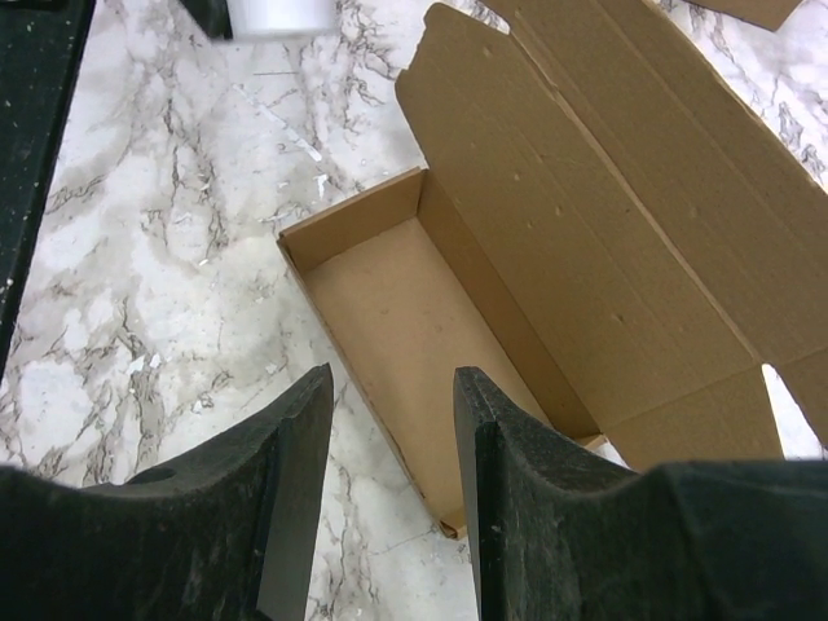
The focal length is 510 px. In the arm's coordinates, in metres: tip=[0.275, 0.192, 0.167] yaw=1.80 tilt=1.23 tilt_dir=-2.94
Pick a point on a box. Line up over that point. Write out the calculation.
Box: at (604, 242)
Where the gripper would land: (376, 436)
Offset right in the picture ~ 0.092 m
Offset up in the picture ~ 0.068 m
Picture right, in the arm's axes = (cos(yaw), sin(yaw)) = (cos(1.80), sin(1.80)) = (-0.227, 0.974)
Picture up, in the arm's axes = (-sin(yaw), cos(yaw)) = (-0.974, -0.227)
Move = offset right * picture right + offset up * picture up = 0.092 * (-0.227, 0.974) + 0.068 * (-0.974, -0.227) = (-0.087, 0.074) m
New position = tip + move = (0.275, 0.192) + (-0.087, 0.074) = (0.188, 0.266) m
Length of the move = sqrt((-0.087)**2 + 0.074**2) = 0.114 m
Lined up before moving (within 0.02 m)? 0.114 >= 0.02, so no
